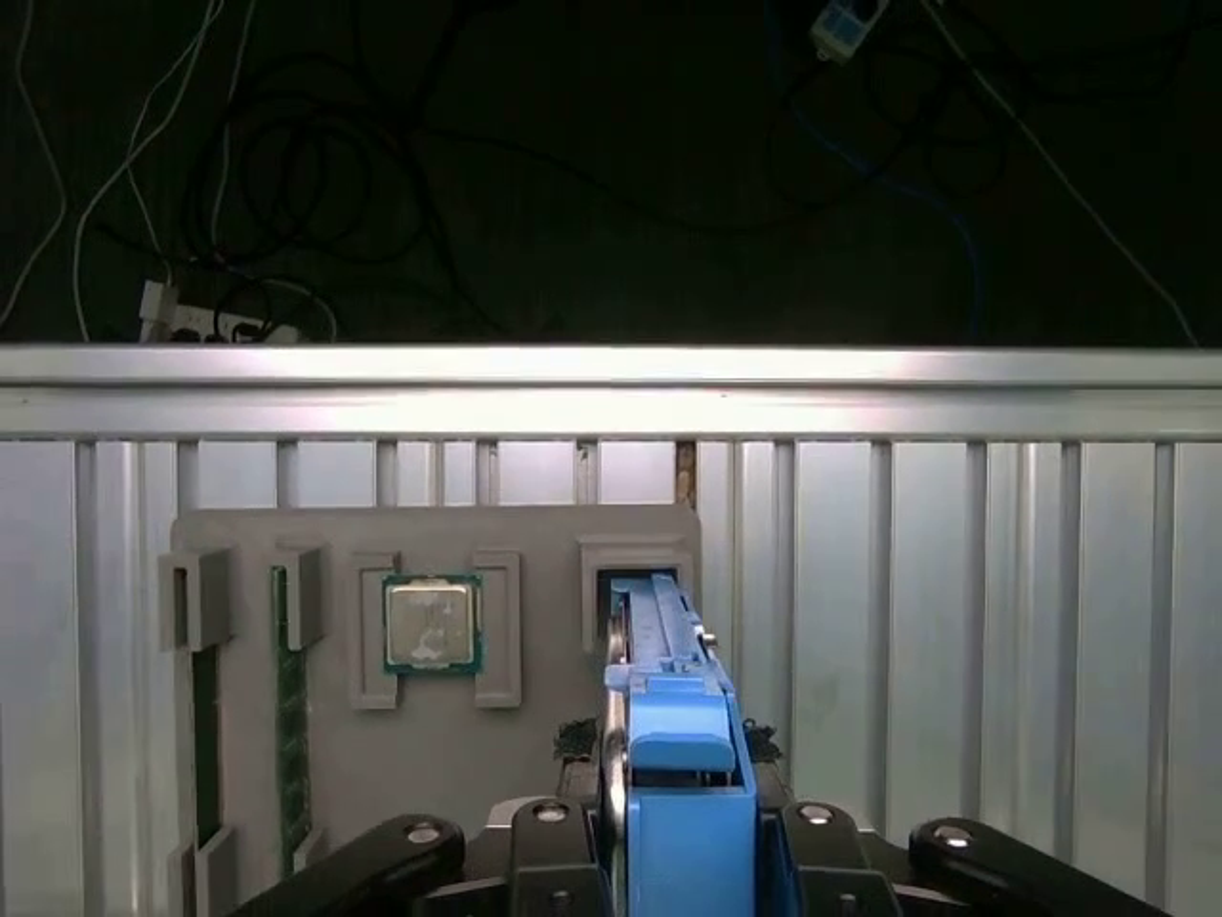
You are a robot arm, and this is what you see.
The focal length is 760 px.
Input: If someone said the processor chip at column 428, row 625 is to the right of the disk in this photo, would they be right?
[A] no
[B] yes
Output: A
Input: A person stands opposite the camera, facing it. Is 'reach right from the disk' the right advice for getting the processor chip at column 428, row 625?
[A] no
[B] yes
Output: B
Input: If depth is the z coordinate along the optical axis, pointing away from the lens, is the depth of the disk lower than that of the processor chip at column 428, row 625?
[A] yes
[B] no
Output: A
